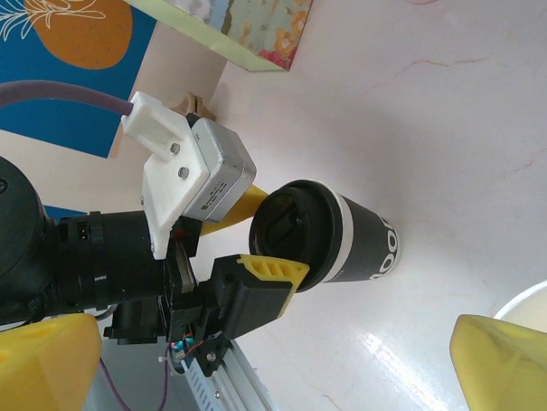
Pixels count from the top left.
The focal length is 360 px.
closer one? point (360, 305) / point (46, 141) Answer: point (360, 305)
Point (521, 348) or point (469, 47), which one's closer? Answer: point (521, 348)
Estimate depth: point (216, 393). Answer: 0.495 m
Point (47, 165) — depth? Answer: 0.643 m
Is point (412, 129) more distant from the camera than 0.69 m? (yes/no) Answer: no
